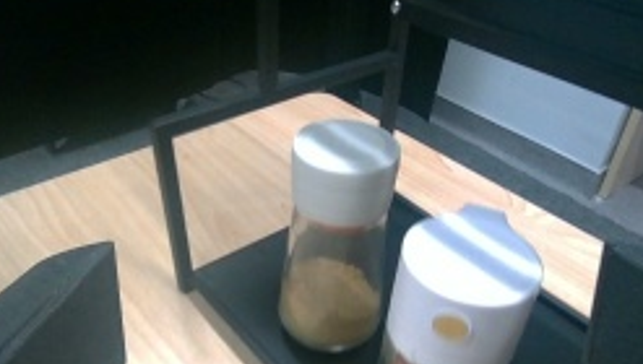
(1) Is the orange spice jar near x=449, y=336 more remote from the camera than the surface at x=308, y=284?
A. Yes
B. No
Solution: B
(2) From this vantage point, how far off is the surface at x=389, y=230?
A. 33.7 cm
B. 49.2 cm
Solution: B
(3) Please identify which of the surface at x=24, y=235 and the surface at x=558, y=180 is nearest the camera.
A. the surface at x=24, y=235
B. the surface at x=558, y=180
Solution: A
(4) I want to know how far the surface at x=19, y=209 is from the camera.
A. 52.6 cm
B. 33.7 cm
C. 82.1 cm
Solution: A
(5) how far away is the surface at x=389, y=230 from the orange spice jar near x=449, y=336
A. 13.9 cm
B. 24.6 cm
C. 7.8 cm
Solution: B
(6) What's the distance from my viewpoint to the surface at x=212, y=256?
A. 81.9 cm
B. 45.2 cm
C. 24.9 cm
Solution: B
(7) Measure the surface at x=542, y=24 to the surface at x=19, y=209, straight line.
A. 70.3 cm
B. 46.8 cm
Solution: B
